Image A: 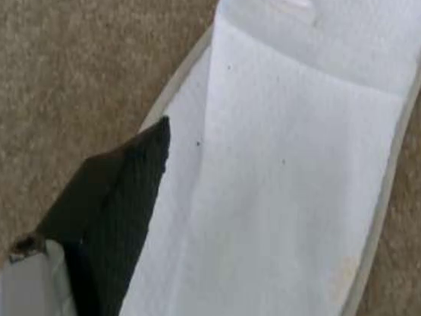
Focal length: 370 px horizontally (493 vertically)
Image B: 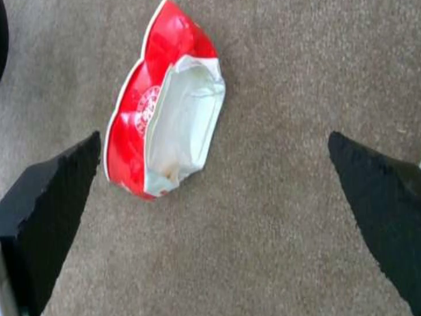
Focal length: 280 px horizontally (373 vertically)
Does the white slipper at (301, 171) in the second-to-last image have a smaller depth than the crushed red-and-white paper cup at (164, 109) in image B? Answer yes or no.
Yes

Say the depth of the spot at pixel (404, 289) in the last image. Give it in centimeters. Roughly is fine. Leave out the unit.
9

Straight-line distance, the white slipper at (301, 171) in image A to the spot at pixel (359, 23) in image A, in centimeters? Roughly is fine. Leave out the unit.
6

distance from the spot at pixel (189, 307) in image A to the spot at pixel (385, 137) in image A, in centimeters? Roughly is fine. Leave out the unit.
10

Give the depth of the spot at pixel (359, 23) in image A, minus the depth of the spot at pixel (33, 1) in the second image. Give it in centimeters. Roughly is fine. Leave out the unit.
-22

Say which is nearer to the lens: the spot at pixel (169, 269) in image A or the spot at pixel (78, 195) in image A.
spot at pixel (78, 195) in image A

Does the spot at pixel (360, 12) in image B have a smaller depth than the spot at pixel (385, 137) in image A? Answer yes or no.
No

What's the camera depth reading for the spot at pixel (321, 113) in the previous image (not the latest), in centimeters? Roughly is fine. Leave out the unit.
16

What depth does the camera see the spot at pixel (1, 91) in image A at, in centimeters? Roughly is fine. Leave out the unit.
19

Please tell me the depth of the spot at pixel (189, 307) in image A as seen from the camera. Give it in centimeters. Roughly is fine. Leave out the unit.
16

